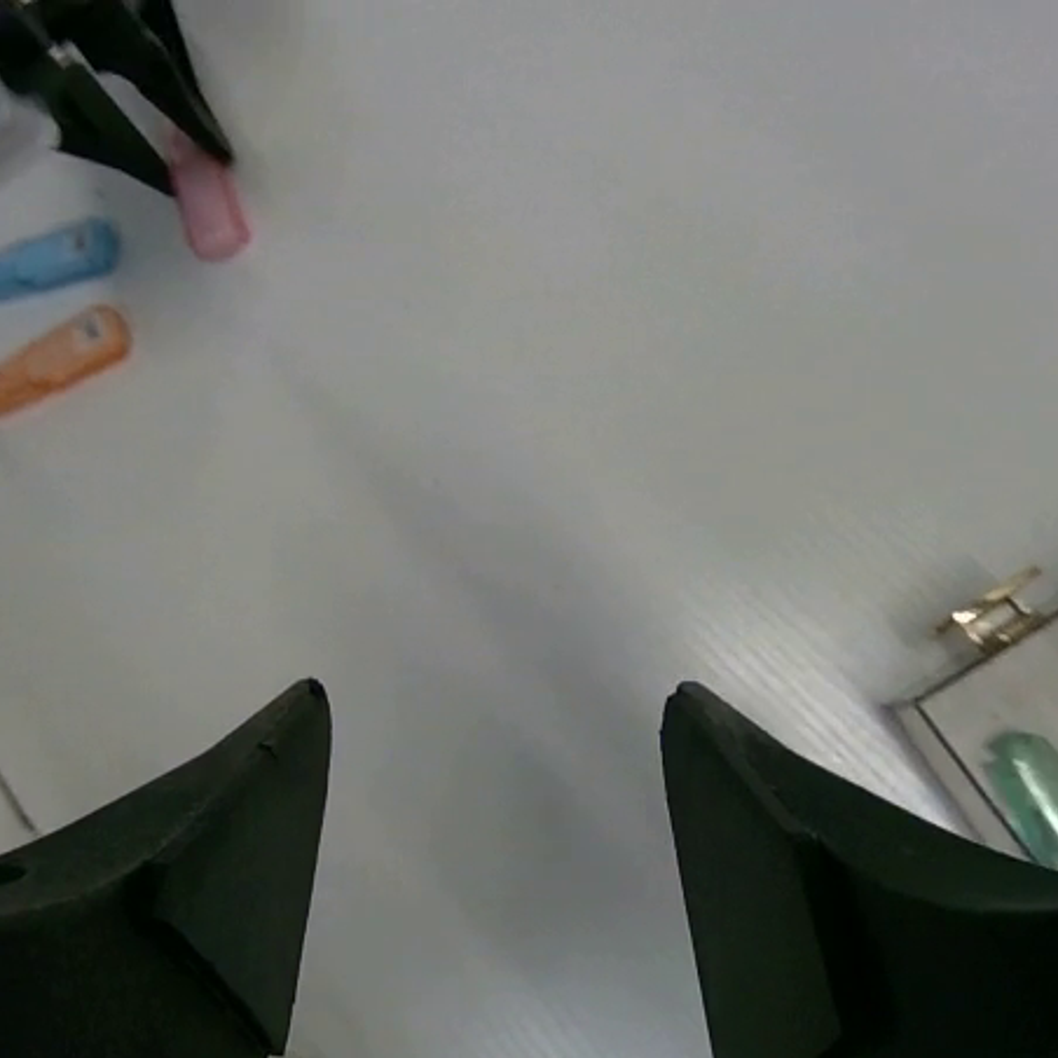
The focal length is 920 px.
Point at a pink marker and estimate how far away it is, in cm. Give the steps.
Position in the image: (218, 232)
Opposite edges: (178, 202), (236, 185)
Apparent size = √((236 − 178)² + (202 − 185)²) = 60 px
Physical size ≈ 2.8 cm
Distance from the camera = focal length × physical size / apparent size = 920 × 2.8 / 60 = 42.9 cm
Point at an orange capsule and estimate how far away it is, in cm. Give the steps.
Position in the image: (92, 340)
Opposite edges: (36, 340), (63, 389)
Apparent size = √((63 − 36)² + (389 − 340)²) = 56 px
Physical size ≈ 2.6 cm
Distance from the camera = focal length × physical size / apparent size = 920 × 2.6 / 56 = 42.7 cm
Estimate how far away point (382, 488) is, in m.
0.384
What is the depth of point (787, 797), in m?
0.095
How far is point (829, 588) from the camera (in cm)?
33.5
